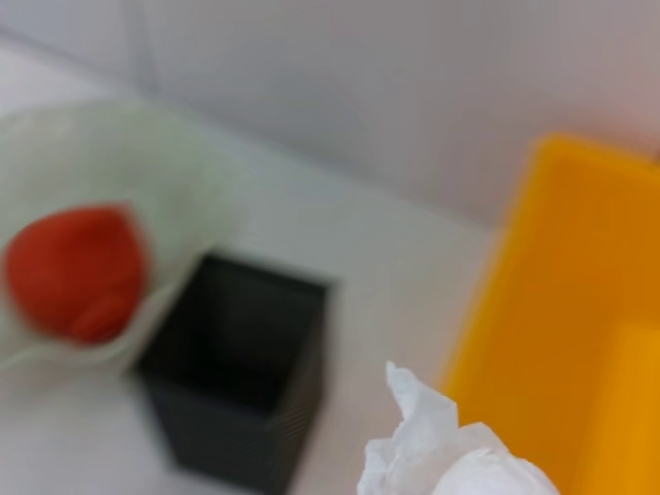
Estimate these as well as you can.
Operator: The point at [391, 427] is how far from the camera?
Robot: The camera is 0.366 meters from the point at [391, 427].
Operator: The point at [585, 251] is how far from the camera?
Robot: The camera is 0.407 meters from the point at [585, 251].
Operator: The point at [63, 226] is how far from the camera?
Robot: The camera is 0.368 meters from the point at [63, 226].
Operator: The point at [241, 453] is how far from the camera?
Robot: The camera is 0.314 meters from the point at [241, 453].
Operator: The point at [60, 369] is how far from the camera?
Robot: The camera is 0.389 meters from the point at [60, 369].
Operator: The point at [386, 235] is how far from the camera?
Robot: The camera is 0.455 meters from the point at [386, 235].
